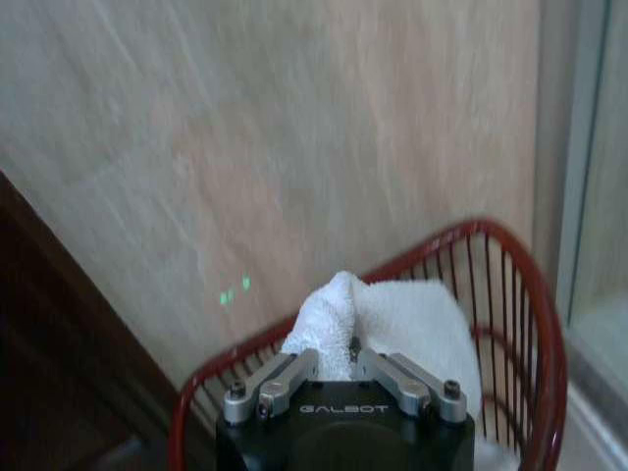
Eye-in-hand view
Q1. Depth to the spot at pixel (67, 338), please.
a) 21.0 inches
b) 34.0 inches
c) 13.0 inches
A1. c)

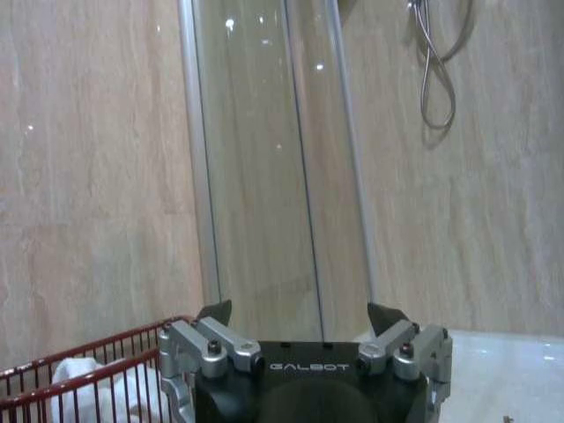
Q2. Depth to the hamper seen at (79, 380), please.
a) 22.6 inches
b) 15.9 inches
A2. b)

